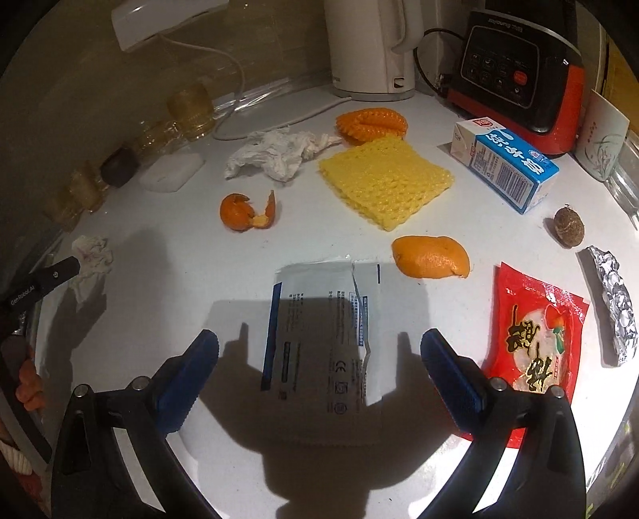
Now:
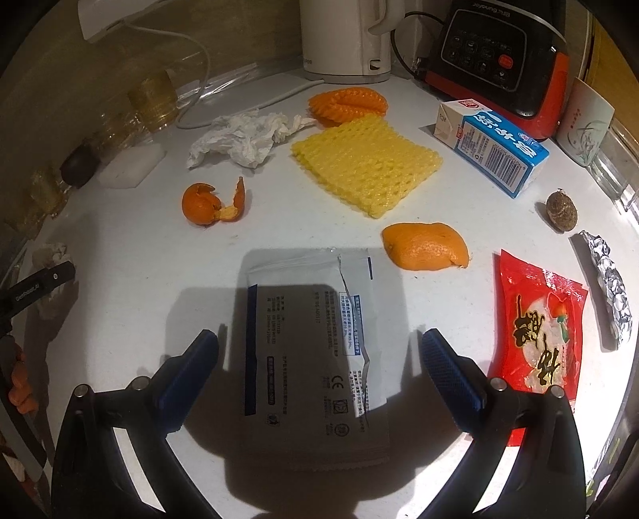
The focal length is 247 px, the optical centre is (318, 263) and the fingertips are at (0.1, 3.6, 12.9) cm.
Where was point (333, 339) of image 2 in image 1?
[341, 331]
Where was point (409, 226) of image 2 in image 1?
[416, 238]
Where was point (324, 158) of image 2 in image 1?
[346, 175]
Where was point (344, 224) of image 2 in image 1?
[360, 235]
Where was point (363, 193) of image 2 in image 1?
[378, 208]
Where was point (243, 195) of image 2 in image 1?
[273, 206]
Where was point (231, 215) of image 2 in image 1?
[262, 223]
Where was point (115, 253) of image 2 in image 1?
[154, 251]
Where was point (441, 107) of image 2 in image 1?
[456, 127]
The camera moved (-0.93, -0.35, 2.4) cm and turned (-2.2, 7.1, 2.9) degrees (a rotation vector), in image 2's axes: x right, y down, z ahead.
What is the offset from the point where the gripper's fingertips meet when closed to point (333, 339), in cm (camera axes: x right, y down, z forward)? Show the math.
In image 1: (341, 331)
Lens distortion: small
With the camera's turn undone = (341, 331) rotated by (2.2, -7.1, -2.9) degrees = (313, 320)
Parallax in x = 313 − 333 = -20 px
Pixels from centre = 313 − 318 = -5 px
Depth = (focal length × move right − pixels from centre × move ahead) / parallax = (247 × (-0.93) − (-5) × 2.4) / (-20) = (-229.71 − (-12)) / (-20) = -217.71 / (-20) = 10.9 cm
Right of the camera ≈ 0.7 cm
Down from the camera ≈ 3.5 cm
Offset = (right, down, depth) − fingertips = (0.7, 3.5, 10.9) − (0.1, 3.6, 12.9) = (0.6, -0.1, -2.0) cm
Between the fingers? yes
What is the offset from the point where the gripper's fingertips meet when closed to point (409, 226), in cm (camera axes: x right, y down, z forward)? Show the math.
In image 1: (416, 238)
Lens distortion: small
With the camera's turn undone = (416, 238) rotated by (2.2, -7.1, -2.9) degrees = (381, 226)
Parallax in x = 381 − 409 = -28 px
Pixels from centre = 381 − 318 = 63 px
Depth = (focal length × move right − pixels from centre × move ahead) / parallax = (247 × (-0.93) − 63 × 2.4) / (-28) = (-229.71 − 151.2) / (-28) = -380.91 / (-28) = 13.6 cm
Right of the camera ≈ 5.3 cm
Down from the camera ≈ -2.2 cm
Offset = (right, down, depth) − fingertips = (5.3, -2.2, 13.6) − (0.1, 3.6, 12.9) = (5.2, -5.8, 0.7) cm
Between the fingers? no
